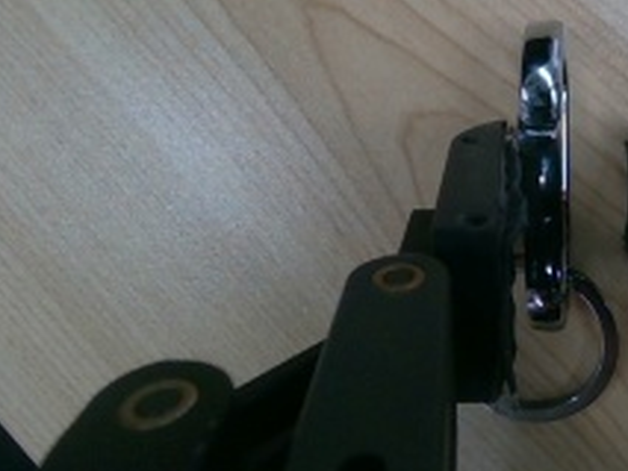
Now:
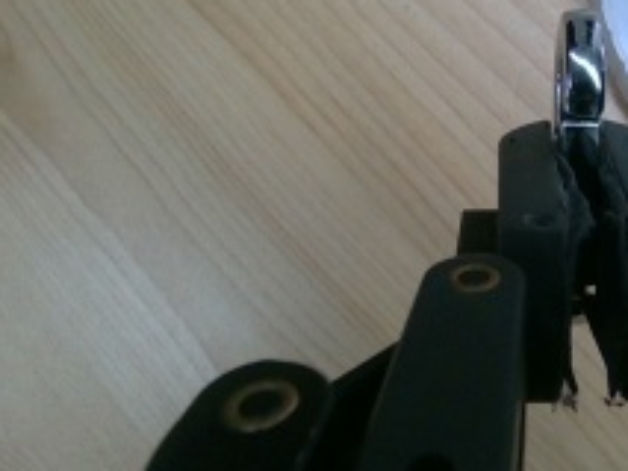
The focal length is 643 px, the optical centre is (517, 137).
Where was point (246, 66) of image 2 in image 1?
out of view
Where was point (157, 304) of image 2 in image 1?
out of view
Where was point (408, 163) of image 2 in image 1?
out of view
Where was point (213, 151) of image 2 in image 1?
out of view
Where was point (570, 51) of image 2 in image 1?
moved
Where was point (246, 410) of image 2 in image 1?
on the gripper
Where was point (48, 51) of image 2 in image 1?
out of view
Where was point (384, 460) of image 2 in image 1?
on the gripper
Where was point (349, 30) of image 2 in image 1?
out of view
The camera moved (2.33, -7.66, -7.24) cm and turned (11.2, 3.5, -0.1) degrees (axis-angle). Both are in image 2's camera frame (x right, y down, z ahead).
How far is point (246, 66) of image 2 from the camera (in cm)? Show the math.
In image 1: out of view, so can't triangulate
Depth ≈ 20.6 cm
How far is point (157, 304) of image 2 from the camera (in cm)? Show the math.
In image 1: out of view, so can't triangulate
Depth ≈ 19.3 cm
